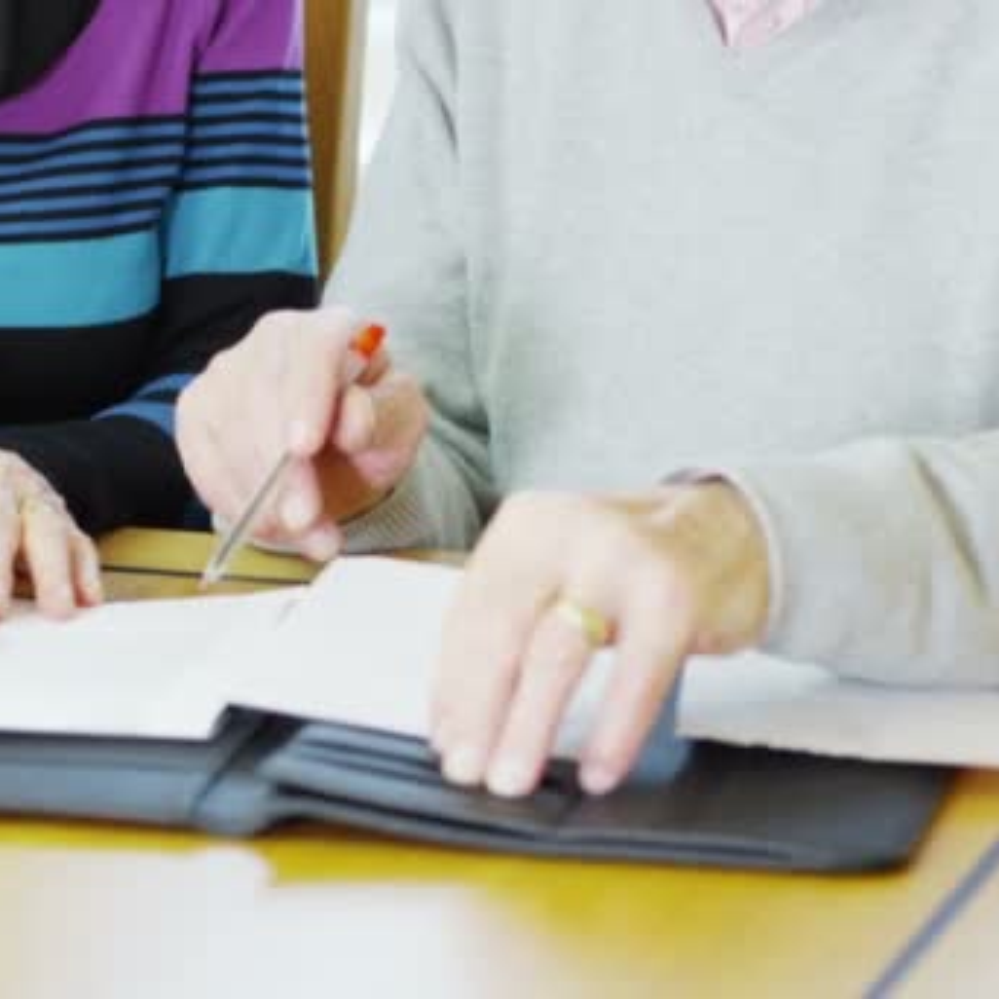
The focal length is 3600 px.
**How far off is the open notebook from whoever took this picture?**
1.26 m

